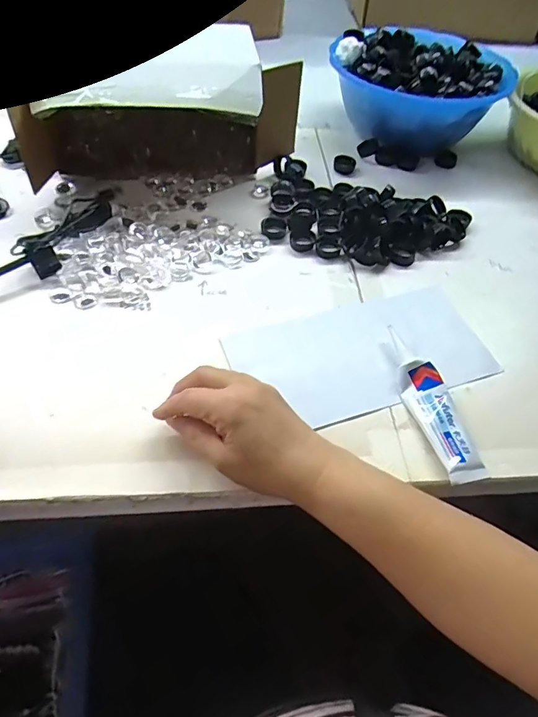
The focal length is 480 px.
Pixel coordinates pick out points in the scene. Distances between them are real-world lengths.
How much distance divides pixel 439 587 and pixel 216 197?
0.47 m

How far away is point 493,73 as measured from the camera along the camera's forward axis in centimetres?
63.0

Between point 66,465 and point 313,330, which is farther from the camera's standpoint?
point 313,330

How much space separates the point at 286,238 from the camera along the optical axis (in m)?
0.54

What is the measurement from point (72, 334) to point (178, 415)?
15.6cm

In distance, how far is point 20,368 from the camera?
16.33 inches

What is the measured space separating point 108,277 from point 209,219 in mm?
137

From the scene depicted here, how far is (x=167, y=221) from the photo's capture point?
1.750ft

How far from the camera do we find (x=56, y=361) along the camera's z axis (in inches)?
16.67

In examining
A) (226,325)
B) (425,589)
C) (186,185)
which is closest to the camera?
(425,589)

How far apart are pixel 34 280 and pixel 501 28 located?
111.2cm

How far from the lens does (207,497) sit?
1.175 feet

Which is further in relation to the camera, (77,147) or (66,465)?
(77,147)

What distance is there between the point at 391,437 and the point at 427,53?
0.56 meters

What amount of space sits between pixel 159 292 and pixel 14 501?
0.742 feet

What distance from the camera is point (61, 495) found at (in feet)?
1.14

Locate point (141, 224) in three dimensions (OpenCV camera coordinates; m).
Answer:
(-0.138, -0.145, 0.521)

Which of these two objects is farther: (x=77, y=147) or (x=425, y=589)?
(x=77, y=147)

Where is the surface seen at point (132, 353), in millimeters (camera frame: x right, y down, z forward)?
(-122, -4, 430)

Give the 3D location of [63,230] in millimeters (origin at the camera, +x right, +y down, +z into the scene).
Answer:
(-207, -129, 486)

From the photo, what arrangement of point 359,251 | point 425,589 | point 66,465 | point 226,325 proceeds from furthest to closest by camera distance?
point 359,251, point 226,325, point 66,465, point 425,589

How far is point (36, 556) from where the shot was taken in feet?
1.91

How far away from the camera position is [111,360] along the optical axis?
426mm
